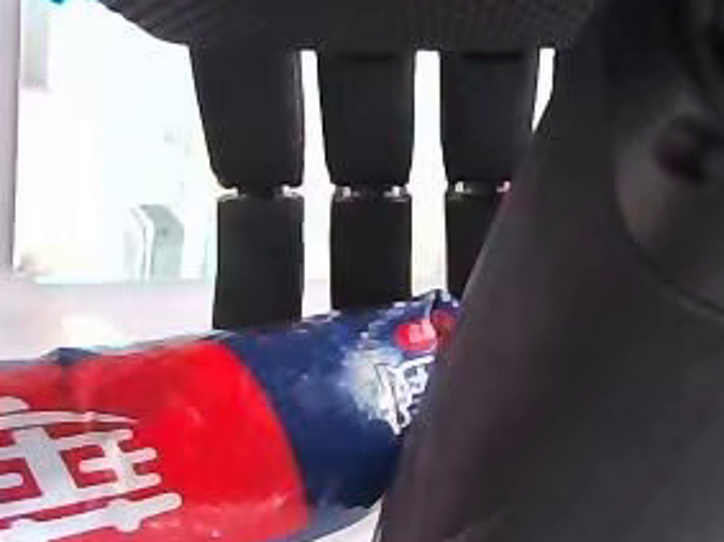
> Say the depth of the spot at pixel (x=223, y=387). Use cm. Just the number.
9.2
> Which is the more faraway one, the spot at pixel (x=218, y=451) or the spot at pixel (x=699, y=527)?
spot at pixel (x=218, y=451)
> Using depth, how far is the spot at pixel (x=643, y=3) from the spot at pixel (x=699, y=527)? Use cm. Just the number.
4.4
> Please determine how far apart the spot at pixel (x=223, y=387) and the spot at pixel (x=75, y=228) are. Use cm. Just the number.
36.8
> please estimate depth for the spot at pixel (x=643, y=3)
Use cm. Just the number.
5.0
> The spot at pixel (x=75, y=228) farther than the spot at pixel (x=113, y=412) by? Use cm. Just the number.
34.7
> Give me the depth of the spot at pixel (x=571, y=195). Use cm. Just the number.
5.6
